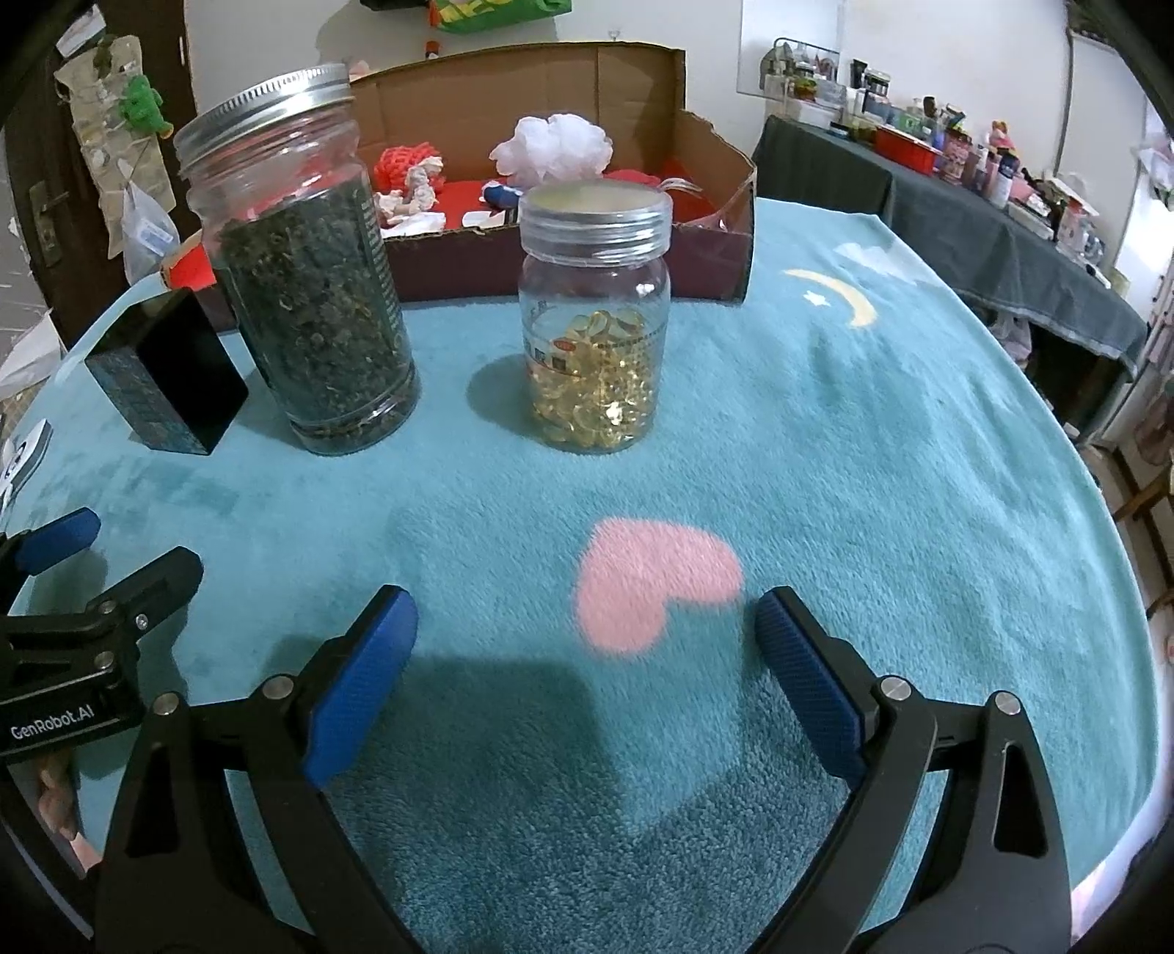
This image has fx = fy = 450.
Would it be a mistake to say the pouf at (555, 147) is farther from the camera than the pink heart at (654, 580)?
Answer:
no
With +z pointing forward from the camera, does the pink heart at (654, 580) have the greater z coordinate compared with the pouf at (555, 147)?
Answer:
no
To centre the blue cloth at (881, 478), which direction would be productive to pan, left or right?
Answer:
right
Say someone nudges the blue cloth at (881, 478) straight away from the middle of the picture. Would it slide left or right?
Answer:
right
